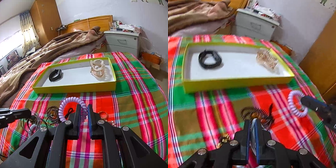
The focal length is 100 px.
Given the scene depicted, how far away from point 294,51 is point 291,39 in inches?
6.92

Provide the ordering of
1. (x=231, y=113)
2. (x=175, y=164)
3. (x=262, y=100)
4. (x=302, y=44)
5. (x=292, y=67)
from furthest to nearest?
1. (x=302, y=44)
2. (x=292, y=67)
3. (x=262, y=100)
4. (x=231, y=113)
5. (x=175, y=164)

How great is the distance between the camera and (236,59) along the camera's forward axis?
28.8 cm

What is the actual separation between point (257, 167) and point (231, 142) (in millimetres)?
96

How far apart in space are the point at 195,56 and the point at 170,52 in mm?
86

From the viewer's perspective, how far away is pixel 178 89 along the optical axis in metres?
0.163

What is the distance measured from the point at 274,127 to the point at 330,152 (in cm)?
20.5

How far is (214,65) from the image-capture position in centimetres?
22.6

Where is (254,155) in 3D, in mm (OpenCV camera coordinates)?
(4, 112, 135)

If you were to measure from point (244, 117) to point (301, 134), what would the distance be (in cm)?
13.6

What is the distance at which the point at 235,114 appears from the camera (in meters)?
0.175

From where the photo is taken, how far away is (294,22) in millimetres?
1122

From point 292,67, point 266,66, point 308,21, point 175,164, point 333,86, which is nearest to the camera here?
point 175,164

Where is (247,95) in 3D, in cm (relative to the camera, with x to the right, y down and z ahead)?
(-1.0, 2.4, 21.2)

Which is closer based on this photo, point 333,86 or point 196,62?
point 196,62

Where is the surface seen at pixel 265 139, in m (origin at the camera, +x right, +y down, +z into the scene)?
(0.012, 0.046, 0.078)

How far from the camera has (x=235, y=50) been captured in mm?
310

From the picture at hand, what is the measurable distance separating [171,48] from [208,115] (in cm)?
24.5

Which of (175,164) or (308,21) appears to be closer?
(175,164)

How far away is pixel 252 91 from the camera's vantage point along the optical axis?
226 mm

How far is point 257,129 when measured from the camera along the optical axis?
0.299 ft

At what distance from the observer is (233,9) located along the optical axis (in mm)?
812

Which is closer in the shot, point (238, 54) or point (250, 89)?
point (250, 89)
